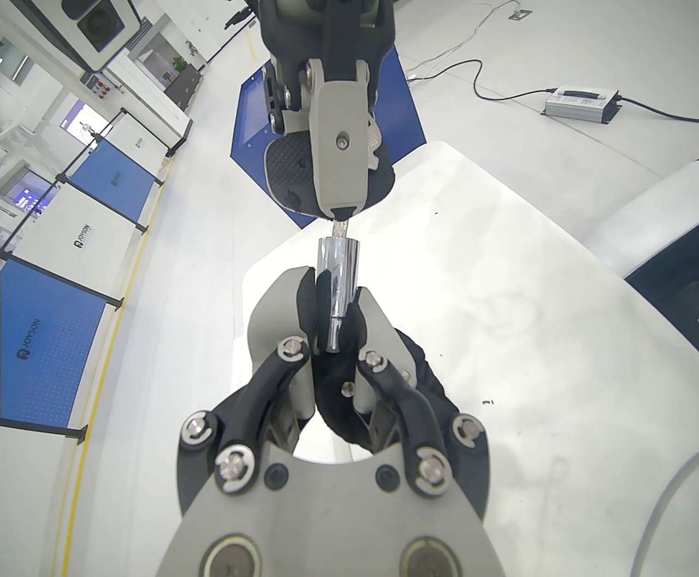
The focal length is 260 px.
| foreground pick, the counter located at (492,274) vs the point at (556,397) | the point at (556,397) |
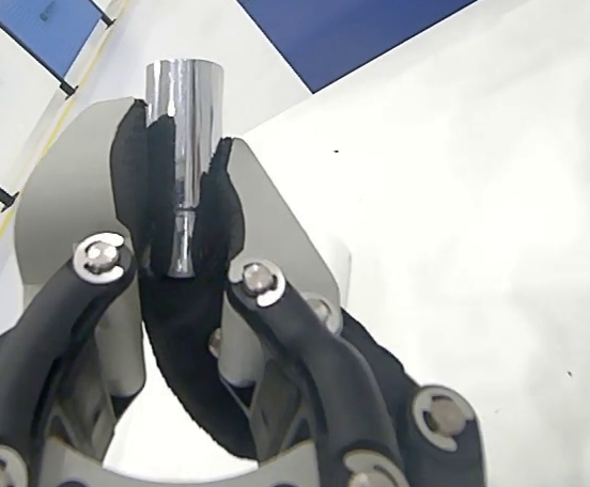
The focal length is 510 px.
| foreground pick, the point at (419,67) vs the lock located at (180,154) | the lock located at (180,154) |
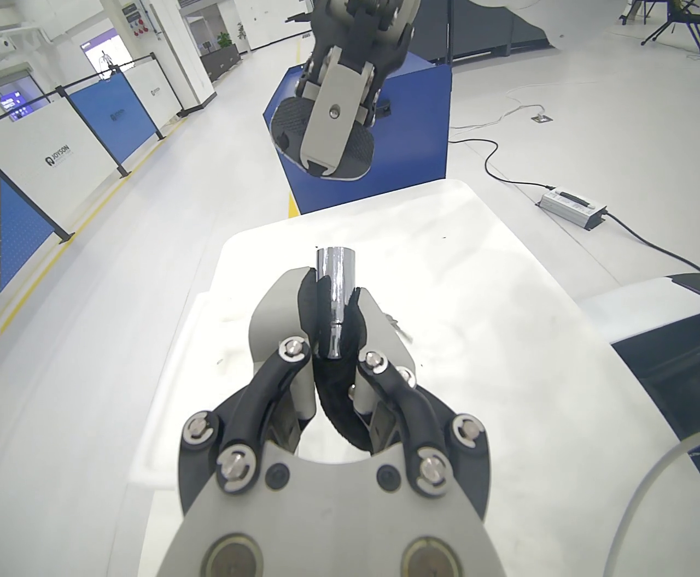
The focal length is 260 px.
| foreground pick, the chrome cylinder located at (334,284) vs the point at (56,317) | the chrome cylinder located at (334,284) |
